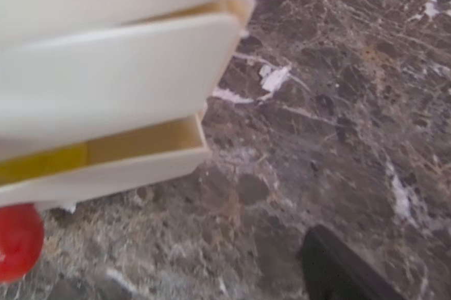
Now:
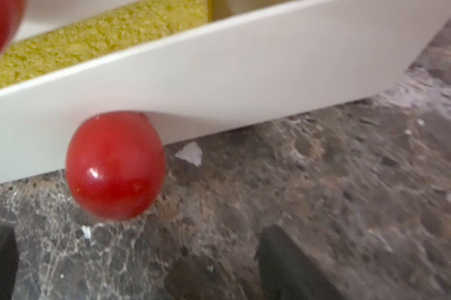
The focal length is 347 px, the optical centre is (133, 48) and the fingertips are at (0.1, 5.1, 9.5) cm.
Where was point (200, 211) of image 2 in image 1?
[73, 245]
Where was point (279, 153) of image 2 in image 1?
[127, 199]
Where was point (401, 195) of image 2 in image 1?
[193, 221]
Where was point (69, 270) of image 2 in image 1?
out of view
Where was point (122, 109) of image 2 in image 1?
[16, 202]
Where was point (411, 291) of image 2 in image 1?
[193, 279]
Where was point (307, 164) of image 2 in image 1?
[143, 205]
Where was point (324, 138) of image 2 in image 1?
[154, 187]
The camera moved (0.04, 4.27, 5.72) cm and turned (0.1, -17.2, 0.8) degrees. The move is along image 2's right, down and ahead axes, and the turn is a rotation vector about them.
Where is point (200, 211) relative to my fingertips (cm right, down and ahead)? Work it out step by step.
Same point in image 1: (73, 245)
Lens distortion: small, but non-square pixels can throw off triangulation
Depth: about 13.1 cm
Right of the camera: about 2.5 cm
Down from the camera: about 5.8 cm
Offset = (right, down, depth) - fingertips = (2.5, 5.8, 13.1) - (0.1, 5.1, 9.5) = (2.4, 0.7, 3.6) cm
Would closing now pinch that exact spot? no
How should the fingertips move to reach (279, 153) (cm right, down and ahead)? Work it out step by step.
Same point in image 1: (127, 199)
Lens distortion: small, but non-square pixels can throw off triangulation
Depth: about 13.0 cm
Right of the camera: about 5.5 cm
Down from the camera: about 3.7 cm
Offset = (right, down, depth) - fingertips = (5.5, 3.7, 13.0) - (0.1, 5.1, 9.5) = (5.4, -1.4, 3.5) cm
Would closing now pinch that exact spot? no
